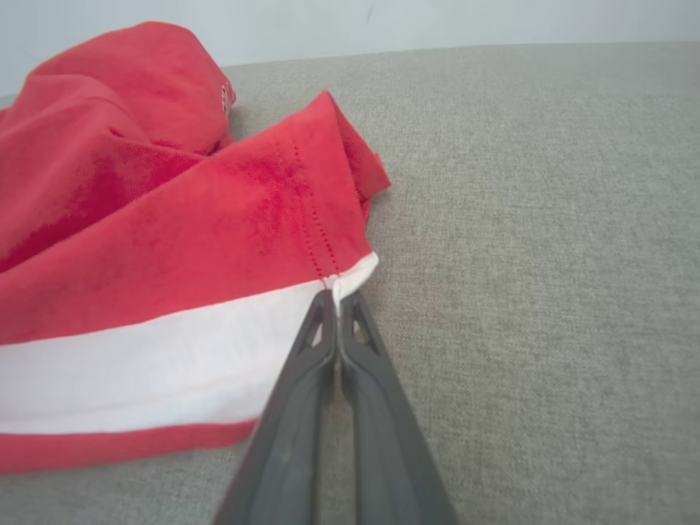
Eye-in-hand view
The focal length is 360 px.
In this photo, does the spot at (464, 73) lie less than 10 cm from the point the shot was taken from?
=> no
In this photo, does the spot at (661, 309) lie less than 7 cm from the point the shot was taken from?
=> no
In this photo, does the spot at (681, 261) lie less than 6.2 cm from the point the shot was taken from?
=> no
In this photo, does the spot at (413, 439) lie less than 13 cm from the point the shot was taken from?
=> yes
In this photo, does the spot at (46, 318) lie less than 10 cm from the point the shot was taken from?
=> no
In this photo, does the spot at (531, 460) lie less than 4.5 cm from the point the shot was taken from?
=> no
